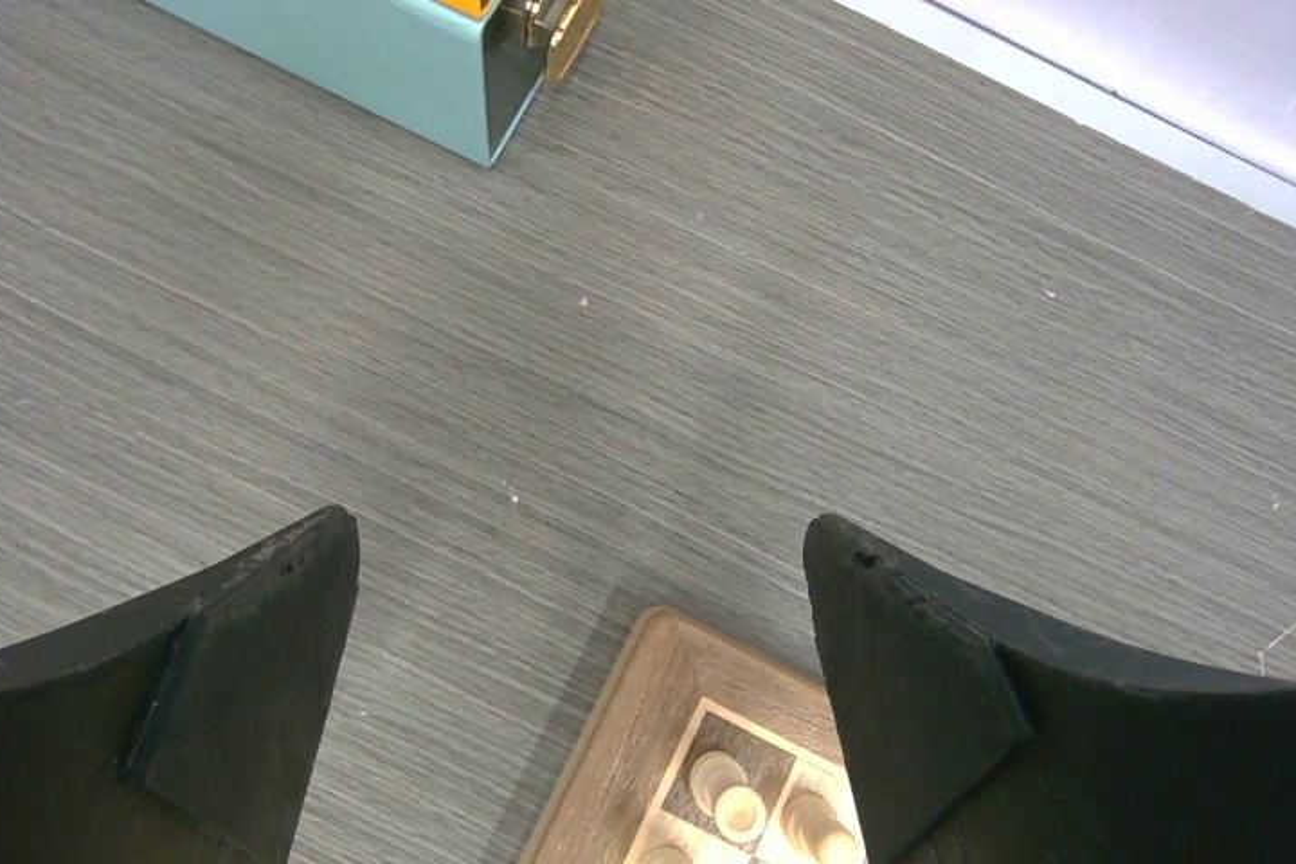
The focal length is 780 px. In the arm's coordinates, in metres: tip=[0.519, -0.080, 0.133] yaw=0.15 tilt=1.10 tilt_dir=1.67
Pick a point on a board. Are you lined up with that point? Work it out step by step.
Board: at (695, 701)
Where the gripper would land, going straight down: (549, 564)
Offset right in the image ≈ 0.042 m
Offset up in the image ≈ -0.042 m
Image right, in the arm's axes = (cos(yaw), sin(yaw)) = (cos(0.15), sin(0.15)) = (0.989, 0.149)
Image up, in the arm's axes = (-sin(yaw), cos(yaw)) = (-0.149, 0.989)
Move = offset right × image right + offset up × image up = 0.042 × (0.989, 0.149) + (-0.042) × (-0.149, 0.989) = (0.048, -0.035) m
Goal = tip + move = (0.519, -0.080) + (0.048, -0.035) = (0.567, -0.115) m
Distance to move = √(0.048² + (-0.035)²) = 0.059 m
Lined up (within 0.02 m)? 0.059 ≥ 0.02, so no
